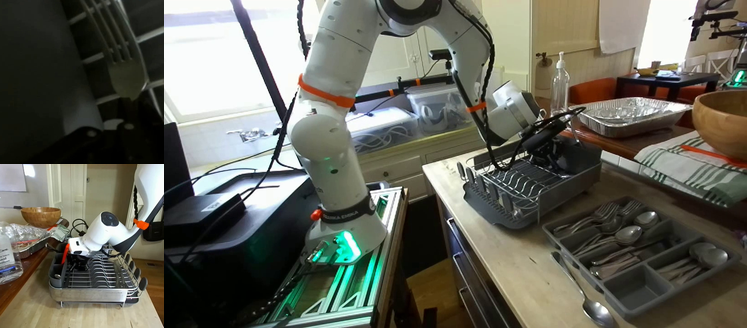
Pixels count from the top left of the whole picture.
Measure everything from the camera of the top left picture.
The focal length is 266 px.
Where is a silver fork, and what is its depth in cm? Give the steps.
Position in the image: (127, 77)
Opposite edges: (101, 44), (132, 32)
Size in the image = sqrt((132 - 101)^2 + (44 - 32)^2) = 33 px
Real size: about 2.3 cm
Distance = focal length * real size / size in the image = 266 * 2.3 / 33 = 18.5 cm
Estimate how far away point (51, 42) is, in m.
0.163
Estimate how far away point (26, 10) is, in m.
0.149
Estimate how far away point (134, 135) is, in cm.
11.7
